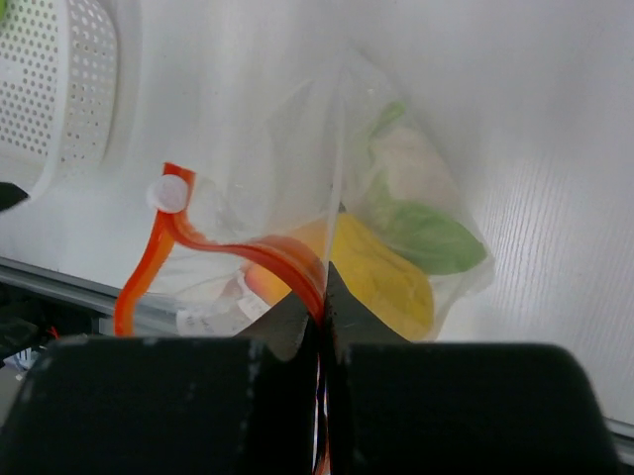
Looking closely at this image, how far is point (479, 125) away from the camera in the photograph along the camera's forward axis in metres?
0.323

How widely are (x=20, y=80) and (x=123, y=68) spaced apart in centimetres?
15.2

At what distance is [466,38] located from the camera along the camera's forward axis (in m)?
0.312

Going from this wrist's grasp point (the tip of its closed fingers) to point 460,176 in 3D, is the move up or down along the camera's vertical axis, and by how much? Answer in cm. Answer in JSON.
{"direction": "up", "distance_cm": 6.4}

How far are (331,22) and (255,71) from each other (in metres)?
0.084

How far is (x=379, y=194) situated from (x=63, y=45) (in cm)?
28.6

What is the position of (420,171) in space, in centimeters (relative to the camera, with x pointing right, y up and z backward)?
(9.2, 5.3, -34.4)

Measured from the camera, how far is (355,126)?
361 millimetres

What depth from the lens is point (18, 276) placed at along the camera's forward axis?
1.641 feet

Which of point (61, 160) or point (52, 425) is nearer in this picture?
point (52, 425)

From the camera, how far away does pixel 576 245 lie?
12.65 inches

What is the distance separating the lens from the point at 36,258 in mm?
492

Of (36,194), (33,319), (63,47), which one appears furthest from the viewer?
(33,319)

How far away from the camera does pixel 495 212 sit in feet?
1.094

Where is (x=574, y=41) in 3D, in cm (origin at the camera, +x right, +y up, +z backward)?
(19.7, 14.4, -29.2)

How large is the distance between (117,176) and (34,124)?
0.384 ft

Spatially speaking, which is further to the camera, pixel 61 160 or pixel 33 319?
pixel 33 319

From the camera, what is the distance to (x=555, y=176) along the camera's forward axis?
31.4 centimetres

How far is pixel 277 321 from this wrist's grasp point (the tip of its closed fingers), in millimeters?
52

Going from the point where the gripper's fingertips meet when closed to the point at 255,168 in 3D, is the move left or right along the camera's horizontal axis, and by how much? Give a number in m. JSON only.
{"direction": "left", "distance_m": 0.061}

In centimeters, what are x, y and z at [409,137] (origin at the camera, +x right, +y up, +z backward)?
(8.2, 8.3, -34.3)

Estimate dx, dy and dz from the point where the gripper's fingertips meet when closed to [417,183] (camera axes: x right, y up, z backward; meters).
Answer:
(0.091, 0.060, -0.197)

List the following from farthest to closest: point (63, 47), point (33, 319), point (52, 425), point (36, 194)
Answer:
point (33, 319)
point (36, 194)
point (63, 47)
point (52, 425)

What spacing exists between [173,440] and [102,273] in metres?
0.507

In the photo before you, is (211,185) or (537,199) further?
(211,185)

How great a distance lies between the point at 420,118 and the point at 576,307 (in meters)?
0.213

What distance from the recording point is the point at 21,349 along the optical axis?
1.547ft
